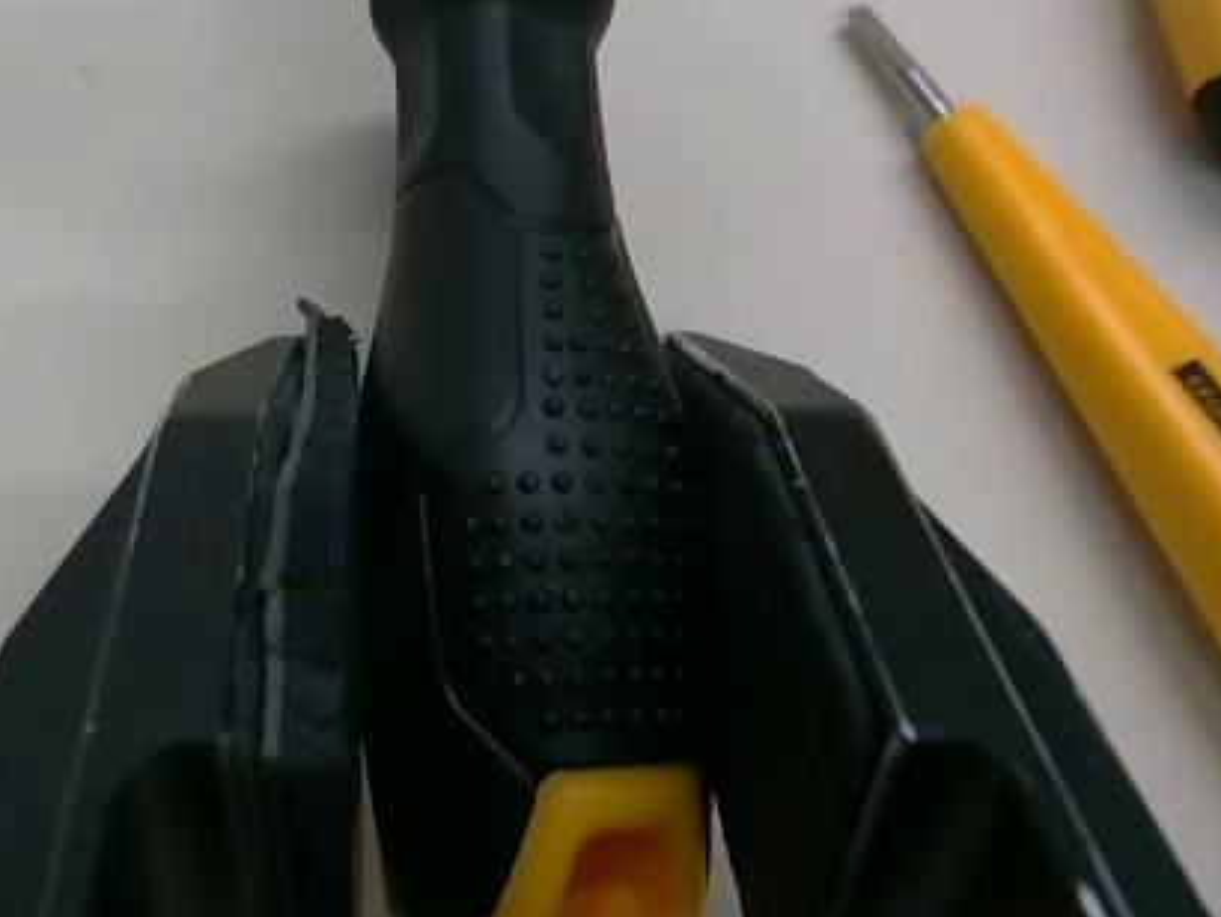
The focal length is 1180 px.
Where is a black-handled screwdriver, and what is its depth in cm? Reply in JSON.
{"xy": [531, 495], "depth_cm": 7.3}
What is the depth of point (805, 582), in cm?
6.3
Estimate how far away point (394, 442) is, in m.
0.08
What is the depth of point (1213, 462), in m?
0.10
